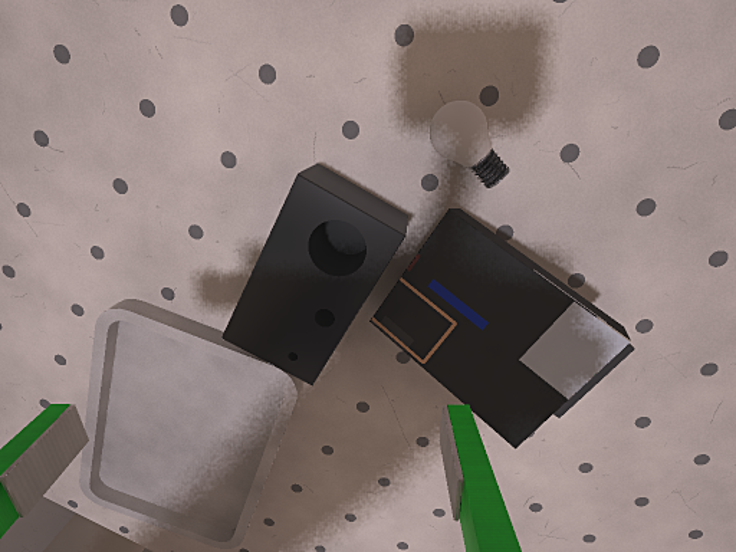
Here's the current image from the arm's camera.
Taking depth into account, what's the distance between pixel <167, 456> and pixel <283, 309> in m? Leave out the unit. 0.165
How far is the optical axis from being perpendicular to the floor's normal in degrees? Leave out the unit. 67
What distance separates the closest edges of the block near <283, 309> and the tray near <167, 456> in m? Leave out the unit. 0.018
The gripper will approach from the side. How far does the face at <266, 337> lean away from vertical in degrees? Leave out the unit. 90
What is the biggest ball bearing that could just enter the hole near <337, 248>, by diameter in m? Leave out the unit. 0.024
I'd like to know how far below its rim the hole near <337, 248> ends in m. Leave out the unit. 0.028
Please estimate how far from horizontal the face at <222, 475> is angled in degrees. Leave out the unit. 0
